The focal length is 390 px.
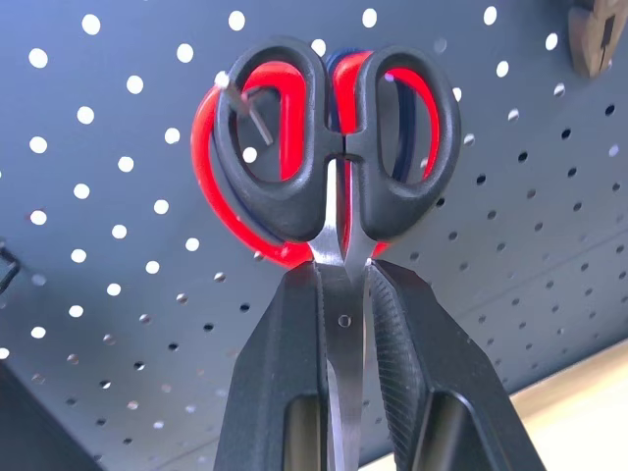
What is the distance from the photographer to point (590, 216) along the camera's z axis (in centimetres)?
22.2

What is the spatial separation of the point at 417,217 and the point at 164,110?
112 mm

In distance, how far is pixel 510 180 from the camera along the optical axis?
0.653 feet

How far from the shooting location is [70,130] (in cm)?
14.9

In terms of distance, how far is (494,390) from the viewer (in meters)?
0.061

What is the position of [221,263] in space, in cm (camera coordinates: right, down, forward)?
(-4.5, 1.3, 19.0)

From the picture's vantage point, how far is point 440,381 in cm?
6.1

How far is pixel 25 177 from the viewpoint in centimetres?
15.5

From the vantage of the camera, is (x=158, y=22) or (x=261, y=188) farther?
(x=158, y=22)

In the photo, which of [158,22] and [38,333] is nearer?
[158,22]

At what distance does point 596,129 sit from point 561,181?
2.9cm

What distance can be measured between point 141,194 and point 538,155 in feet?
0.629

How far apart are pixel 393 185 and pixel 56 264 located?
0.165 m

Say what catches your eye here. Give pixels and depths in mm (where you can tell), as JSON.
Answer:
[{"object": "small dark-handled scissors", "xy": [333, 147], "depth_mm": 86}, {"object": "thin metal hook", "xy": [249, 109]}]

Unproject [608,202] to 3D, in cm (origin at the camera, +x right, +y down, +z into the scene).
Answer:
(16.9, -2.0, 21.8)

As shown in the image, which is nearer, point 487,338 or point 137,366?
point 137,366

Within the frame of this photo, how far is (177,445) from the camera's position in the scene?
26.5cm

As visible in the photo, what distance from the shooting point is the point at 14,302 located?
0.606 ft
